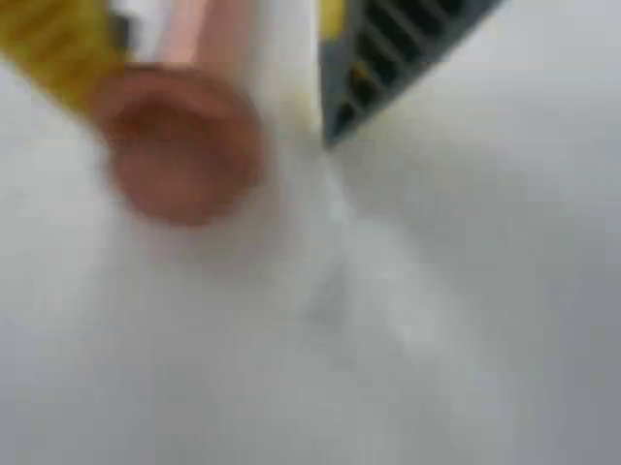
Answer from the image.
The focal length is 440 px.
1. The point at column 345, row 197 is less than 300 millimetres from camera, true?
yes
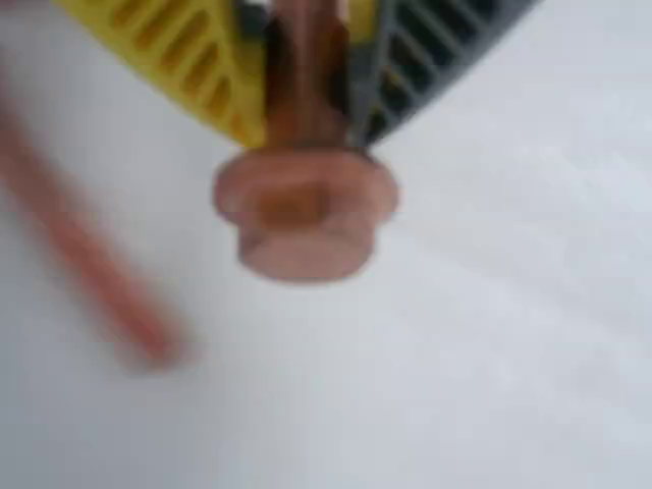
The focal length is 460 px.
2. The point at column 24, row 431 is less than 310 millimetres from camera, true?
yes
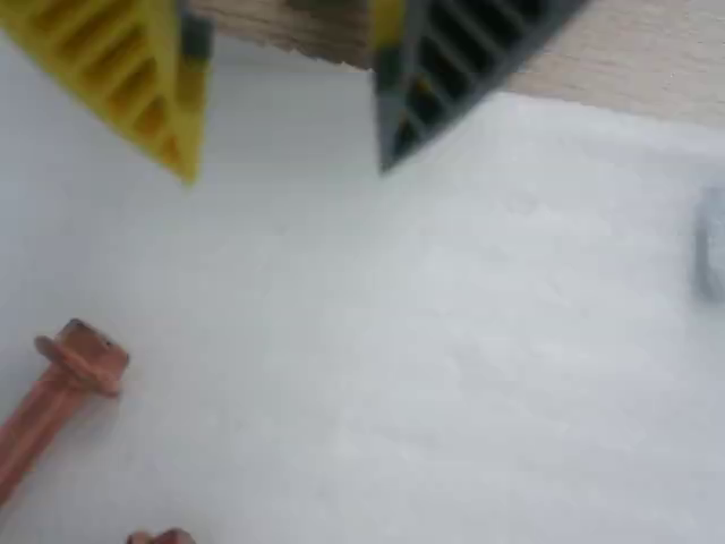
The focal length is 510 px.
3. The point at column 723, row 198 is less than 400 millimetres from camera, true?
yes
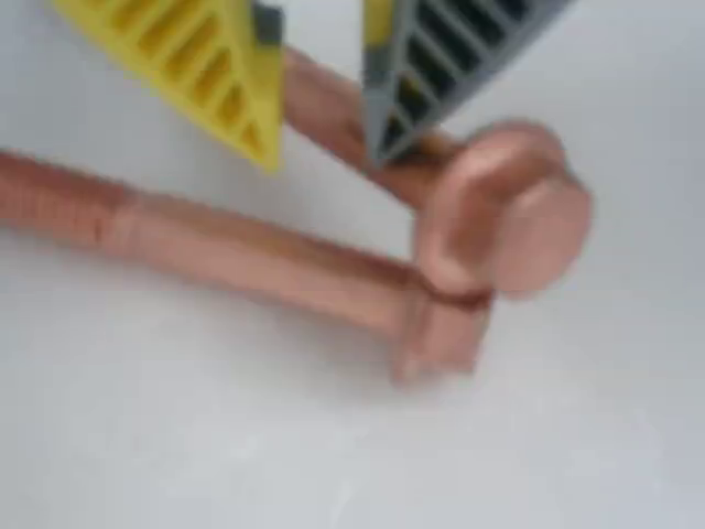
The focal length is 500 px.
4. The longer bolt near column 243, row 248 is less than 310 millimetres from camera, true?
yes
